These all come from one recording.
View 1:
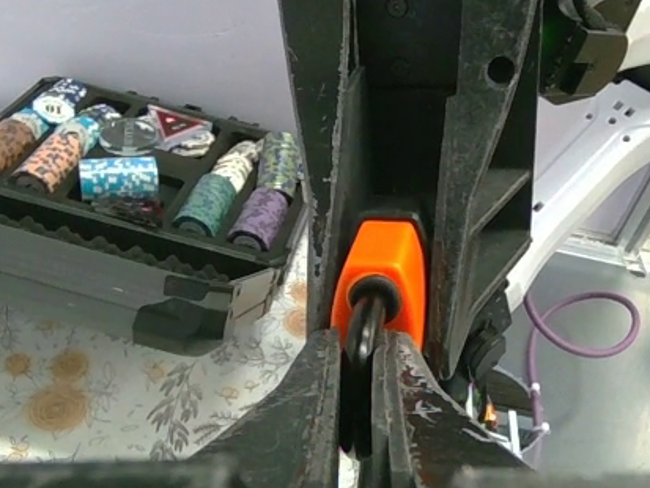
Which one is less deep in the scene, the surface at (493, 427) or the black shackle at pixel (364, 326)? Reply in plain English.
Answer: It looks like the black shackle at pixel (364, 326) is nearer.
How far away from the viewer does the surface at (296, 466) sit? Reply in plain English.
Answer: 2.9 in, roughly.
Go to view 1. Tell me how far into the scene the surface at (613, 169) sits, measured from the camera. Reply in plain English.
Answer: Close to 19.3 in.
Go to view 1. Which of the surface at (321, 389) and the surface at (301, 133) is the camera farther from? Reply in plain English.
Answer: That would be the surface at (301, 133).
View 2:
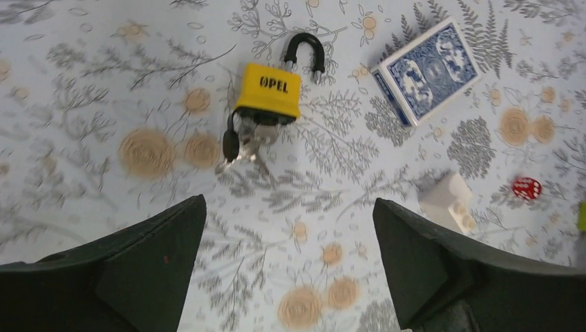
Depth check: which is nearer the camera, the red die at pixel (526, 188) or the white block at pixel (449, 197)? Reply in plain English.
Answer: That would be the white block.
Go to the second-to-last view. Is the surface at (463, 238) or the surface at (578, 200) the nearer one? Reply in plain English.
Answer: The surface at (463, 238), by the look of it.
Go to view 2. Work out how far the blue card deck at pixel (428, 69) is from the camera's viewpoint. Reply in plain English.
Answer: Somewhere near 10.3 in.
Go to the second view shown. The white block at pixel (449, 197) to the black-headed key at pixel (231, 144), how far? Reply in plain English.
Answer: Looks like 7.6 in.
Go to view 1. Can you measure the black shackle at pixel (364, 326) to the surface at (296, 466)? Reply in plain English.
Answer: Straight line: 2.5 in.
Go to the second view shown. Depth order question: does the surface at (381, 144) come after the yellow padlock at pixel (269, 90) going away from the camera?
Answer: yes
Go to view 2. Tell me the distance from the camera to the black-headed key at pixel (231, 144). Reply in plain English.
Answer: Approximately 8.4 in.
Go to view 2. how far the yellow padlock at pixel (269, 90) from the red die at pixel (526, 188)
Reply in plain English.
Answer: About 11.1 in.
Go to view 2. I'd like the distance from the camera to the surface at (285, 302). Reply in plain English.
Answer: About 10.1 in from the camera.
